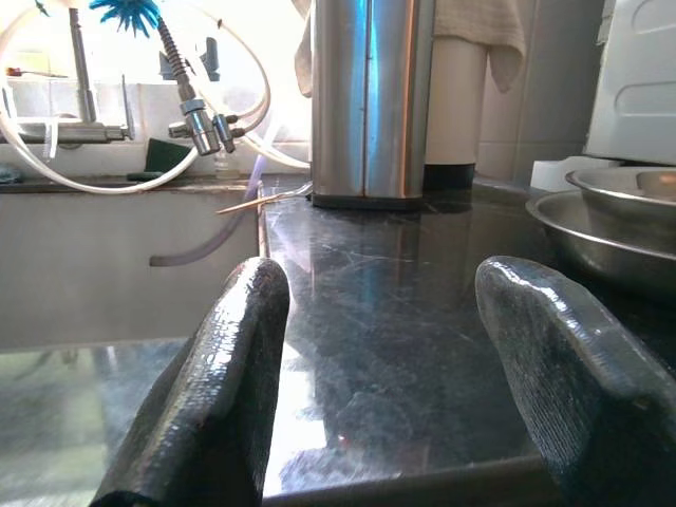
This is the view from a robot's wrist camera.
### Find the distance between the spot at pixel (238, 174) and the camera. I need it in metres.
0.590 m

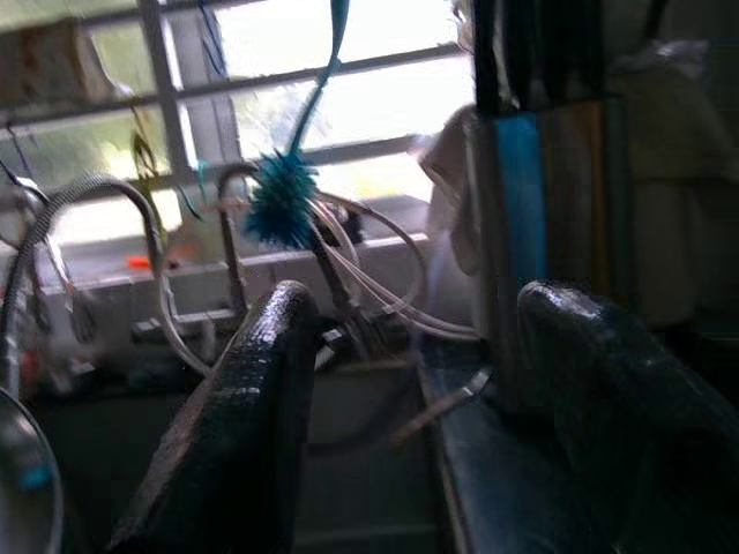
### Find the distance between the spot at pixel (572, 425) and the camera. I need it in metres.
0.078 m

